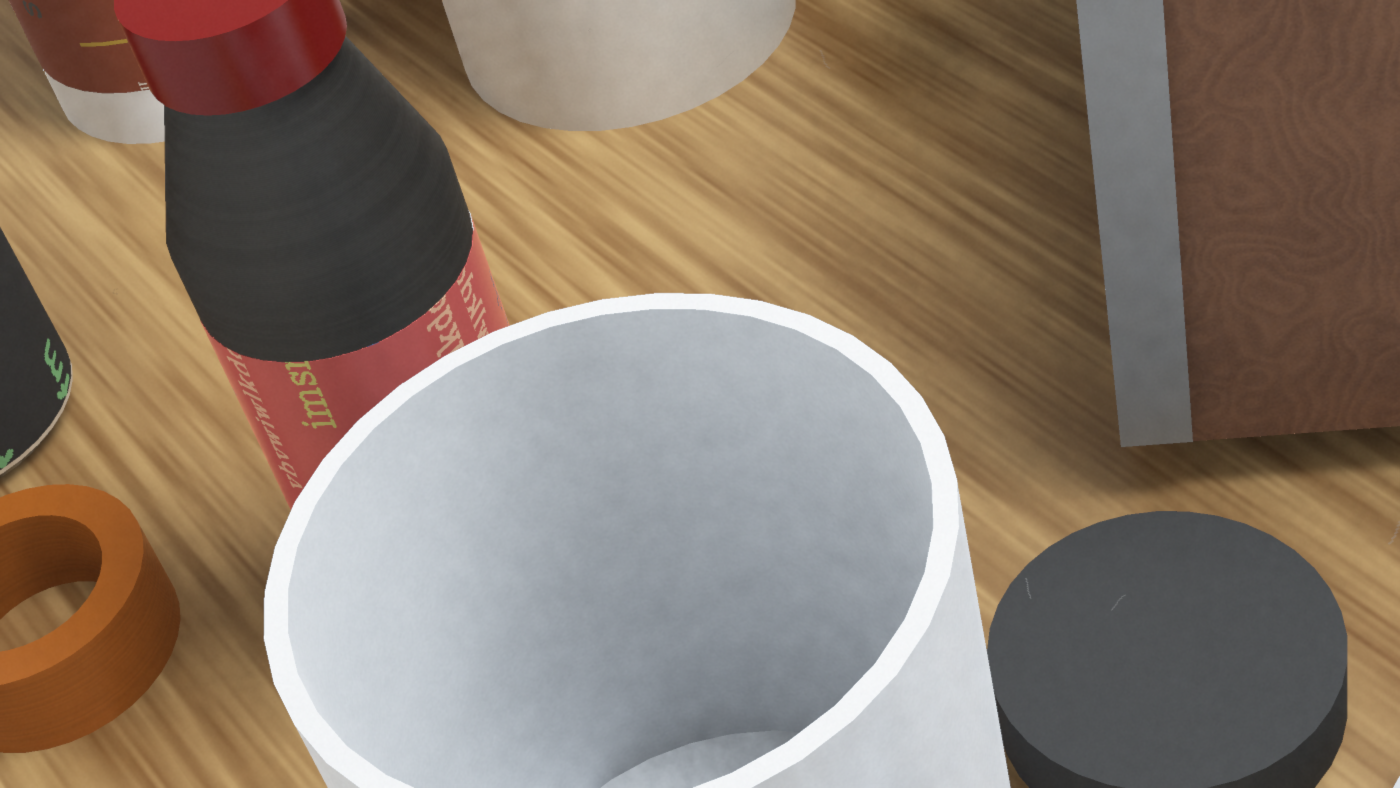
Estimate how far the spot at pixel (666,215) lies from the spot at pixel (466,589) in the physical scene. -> About 16.5 centimetres
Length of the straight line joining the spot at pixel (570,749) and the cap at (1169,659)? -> About 9.5 centimetres
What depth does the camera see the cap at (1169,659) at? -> About 35.9 centimetres
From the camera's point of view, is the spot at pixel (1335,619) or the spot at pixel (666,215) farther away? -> The spot at pixel (666,215)
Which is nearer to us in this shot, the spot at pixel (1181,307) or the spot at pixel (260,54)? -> The spot at pixel (260,54)
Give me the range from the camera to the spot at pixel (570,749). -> About 36.6 centimetres
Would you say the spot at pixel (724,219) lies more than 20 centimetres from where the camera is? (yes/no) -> Yes
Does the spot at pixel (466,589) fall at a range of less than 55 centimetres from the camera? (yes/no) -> Yes
